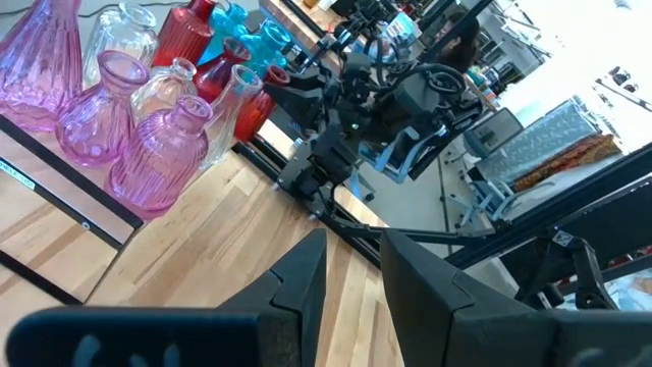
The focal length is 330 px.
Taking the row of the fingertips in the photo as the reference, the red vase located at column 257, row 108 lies above it.
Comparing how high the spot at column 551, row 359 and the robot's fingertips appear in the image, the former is lower.
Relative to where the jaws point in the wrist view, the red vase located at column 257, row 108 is 0.001 m up.
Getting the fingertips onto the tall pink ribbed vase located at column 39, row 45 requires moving 0.239 m to the left, 0.072 m up and 0.183 m forward.
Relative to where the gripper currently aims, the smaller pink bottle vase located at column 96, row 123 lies 0.209 m to the left and 0.010 m up.
